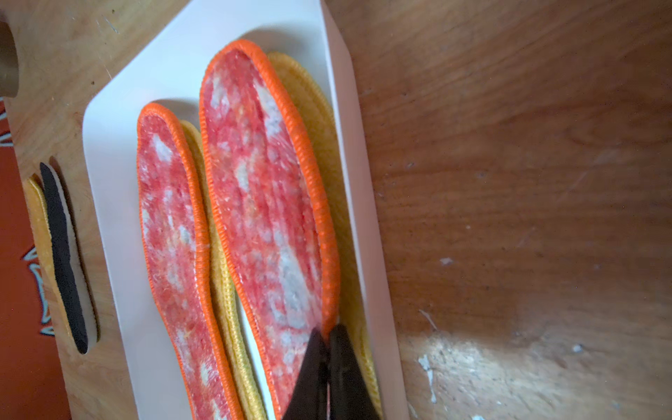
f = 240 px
Q: What is the distance between pixel (x=395, y=261) and pixel (x=64, y=253), measured point to point (cm)?
A: 43.3 centimetres.
Q: what depth is pixel (x=489, y=290) at
Use cm.
A: 9.1 centimetres.
Q: am i right that pixel (x=461, y=361) is further from camera than pixel (x=541, y=117)
Reply YES or NO.
A: YES.
Q: Report the depth value at pixel (x=64, y=253). Use cm.
A: 31.1 centimetres.
Q: Give me the range from the camera to pixel (x=581, y=327). Use cm.
A: 7.9 centimetres.
Q: Estimate the camera's range to pixel (x=395, y=261). Use cm.
A: 10.7 centimetres.
Q: What's the spatial distance between pixel (x=417, y=84) and pixel (x=461, y=361) (cm)?
A: 10.8 centimetres.
